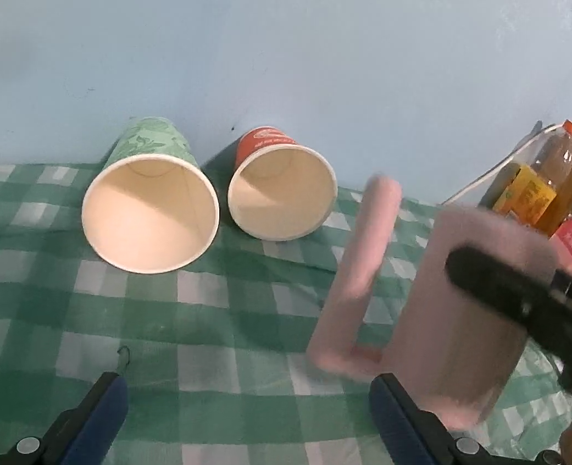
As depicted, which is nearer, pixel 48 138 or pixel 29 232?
pixel 29 232

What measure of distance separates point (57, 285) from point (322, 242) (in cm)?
22.6

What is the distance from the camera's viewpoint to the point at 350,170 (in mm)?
417

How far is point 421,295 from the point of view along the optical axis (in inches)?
5.76

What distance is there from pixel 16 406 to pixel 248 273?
7.14 inches

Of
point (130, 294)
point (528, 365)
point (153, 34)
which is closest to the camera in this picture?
point (130, 294)

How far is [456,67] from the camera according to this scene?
1.136 ft

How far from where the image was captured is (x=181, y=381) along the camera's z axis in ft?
0.544

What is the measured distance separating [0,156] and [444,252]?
37.5 centimetres

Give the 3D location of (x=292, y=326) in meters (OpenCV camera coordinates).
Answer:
(0.005, 0.064, 0.225)

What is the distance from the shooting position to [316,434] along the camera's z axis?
6.69 inches

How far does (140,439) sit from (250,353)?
0.281 ft

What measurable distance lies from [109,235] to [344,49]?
27.6 centimetres

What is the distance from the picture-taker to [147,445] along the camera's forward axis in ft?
0.429

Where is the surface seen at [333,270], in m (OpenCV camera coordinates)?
(0.041, 0.032, 0.288)

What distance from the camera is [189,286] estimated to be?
0.218 metres

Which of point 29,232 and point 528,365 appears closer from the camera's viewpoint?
point 29,232

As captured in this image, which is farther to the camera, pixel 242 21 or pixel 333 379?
pixel 242 21

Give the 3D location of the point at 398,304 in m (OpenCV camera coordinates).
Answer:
(0.103, 0.062, 0.289)

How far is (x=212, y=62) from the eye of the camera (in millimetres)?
275

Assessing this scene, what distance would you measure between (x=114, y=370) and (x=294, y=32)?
0.307 m

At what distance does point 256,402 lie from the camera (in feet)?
0.568

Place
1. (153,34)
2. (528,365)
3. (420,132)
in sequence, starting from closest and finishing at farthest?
(153,34)
(528,365)
(420,132)
